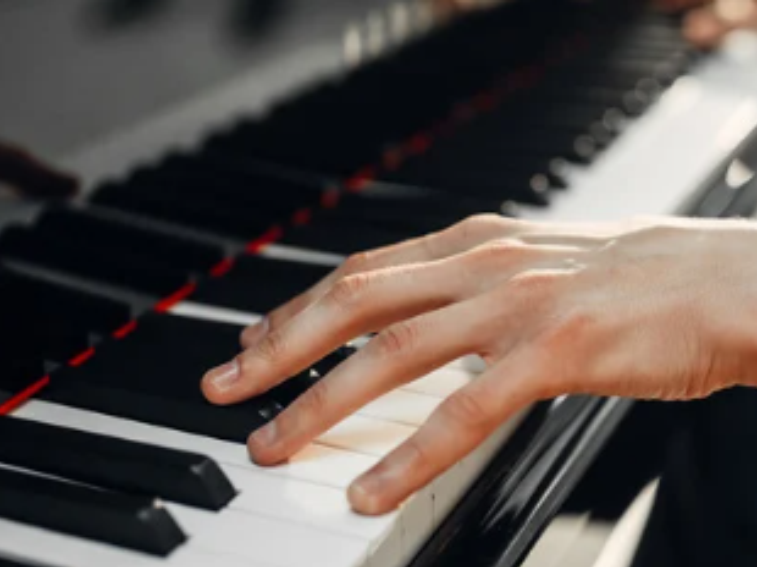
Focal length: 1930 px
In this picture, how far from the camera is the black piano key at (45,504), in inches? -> Maybe 24.4 inches.
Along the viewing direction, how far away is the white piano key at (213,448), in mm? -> Around 663 millimeters.
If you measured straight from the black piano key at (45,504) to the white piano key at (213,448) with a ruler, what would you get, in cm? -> I'd say 6.6 centimeters.
